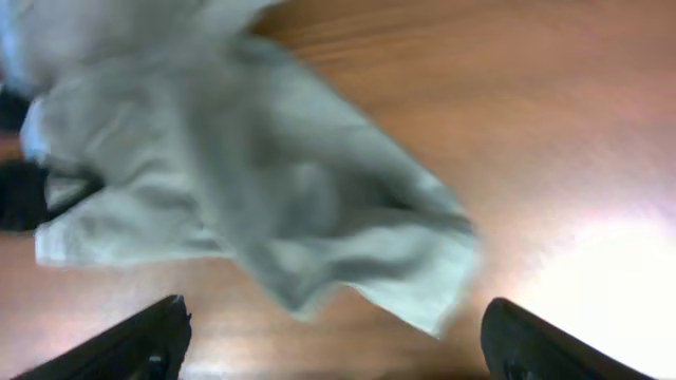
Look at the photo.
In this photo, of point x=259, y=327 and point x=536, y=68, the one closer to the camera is point x=536, y=68.
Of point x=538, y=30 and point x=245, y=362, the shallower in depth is point x=538, y=30.
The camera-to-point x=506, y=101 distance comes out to 28.7 cm.
